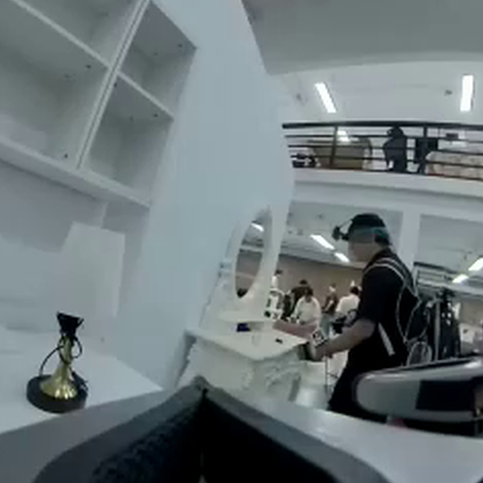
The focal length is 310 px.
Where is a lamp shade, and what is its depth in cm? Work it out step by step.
Pixel: (86, 279)
Edge pixels: (81, 316), (98, 227)
Size in pixels = sqrt((98 - 81)^2 + (316 - 227)^2) = 91 px
Real size ≈ 17.3 cm
Depth = focal length * real size / size in pixels = 310 * 17.3 / 91 = 58.9 cm
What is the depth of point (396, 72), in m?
4.47
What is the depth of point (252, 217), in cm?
207.6
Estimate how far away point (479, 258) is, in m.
4.21
